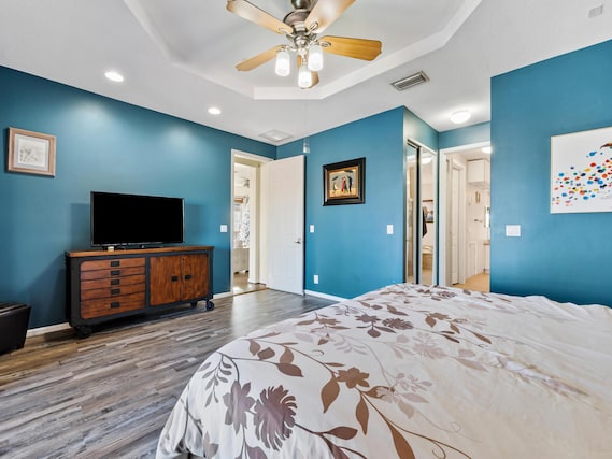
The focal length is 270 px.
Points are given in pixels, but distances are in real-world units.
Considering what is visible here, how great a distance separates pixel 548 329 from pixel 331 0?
197 centimetres

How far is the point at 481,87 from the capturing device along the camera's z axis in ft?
9.72

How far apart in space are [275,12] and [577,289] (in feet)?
10.7

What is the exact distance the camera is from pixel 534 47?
2355mm

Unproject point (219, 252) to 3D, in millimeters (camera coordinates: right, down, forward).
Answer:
(-1359, 353, 4163)

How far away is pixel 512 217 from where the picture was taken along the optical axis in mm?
2643

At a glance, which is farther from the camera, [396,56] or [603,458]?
[396,56]

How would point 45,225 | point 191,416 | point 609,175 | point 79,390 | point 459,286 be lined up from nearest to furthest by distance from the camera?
1. point 191,416
2. point 79,390
3. point 609,175
4. point 45,225
5. point 459,286

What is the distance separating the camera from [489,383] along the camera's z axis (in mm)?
798

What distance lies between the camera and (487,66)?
8.52 feet

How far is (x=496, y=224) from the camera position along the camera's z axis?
2.73m

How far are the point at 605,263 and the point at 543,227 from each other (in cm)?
46

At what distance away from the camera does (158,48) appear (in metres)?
2.27

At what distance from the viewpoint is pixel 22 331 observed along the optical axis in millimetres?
2276

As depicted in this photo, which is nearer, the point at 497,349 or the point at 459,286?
the point at 497,349

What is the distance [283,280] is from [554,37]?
4132 mm

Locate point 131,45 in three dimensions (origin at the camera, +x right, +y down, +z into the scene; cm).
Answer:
(-148, -155, 222)

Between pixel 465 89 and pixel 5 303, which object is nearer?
pixel 5 303

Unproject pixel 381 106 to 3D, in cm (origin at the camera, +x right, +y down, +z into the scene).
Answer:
(92, -152, 343)

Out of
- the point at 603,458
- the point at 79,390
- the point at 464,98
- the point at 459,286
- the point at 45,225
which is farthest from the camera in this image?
the point at 459,286

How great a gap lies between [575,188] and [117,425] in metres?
3.66

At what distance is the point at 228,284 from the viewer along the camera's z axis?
4.27 meters

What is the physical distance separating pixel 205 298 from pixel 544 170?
3818 millimetres
